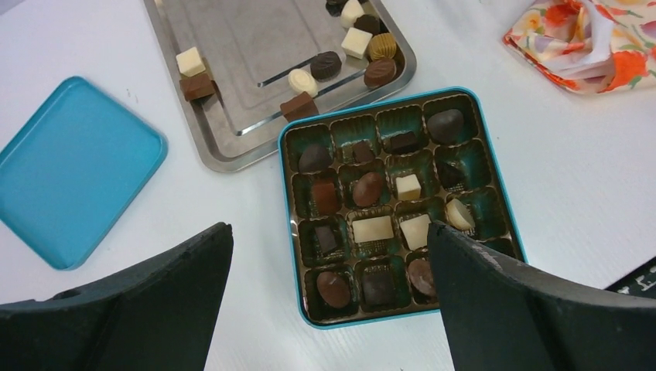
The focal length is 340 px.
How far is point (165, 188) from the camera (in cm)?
37.5
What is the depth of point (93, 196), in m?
0.383
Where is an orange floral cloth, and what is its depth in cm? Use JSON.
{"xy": [550, 35], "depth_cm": 33.8}
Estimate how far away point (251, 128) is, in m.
0.376
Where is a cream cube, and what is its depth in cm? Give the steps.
Pixel: (189, 61)
Edges: (184, 52), (195, 74)
Apparent size = sqrt((195 - 184)**2 + (74 - 52)**2) = 25 px
Physical size ~ 3.0 cm
Depth = focal length * physical size / apparent size = 340 * 3.0 / 25 = 40.8 cm
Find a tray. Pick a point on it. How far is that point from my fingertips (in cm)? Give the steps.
Where the fingertips would meet: at (328, 228), depth ~ 14.9 cm
Tray: at (377, 121), depth ~ 30.9 cm
Forward = object depth - fingertip depth = 30.9 - 14.9 = 16.0 cm
Right of the fingertips ~ 4.2 cm
Down from the fingertips ~ -7.9 cm
Straight-line distance = sqrt(forward**2 + right**2 + down**2) = sqrt(16.0**2 + 4.2**2 + (-7.9)**2) = 18.3 cm
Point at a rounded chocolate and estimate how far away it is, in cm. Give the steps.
Pixel: (333, 289)
Edges: (322, 272), (345, 306)
Apparent size = sqrt((345 - 322)**2 + (306 - 272)**2) = 41 px
Physical size ~ 3.6 cm
Depth = focal length * physical size / apparent size = 340 * 3.6 / 41 = 29.9 cm
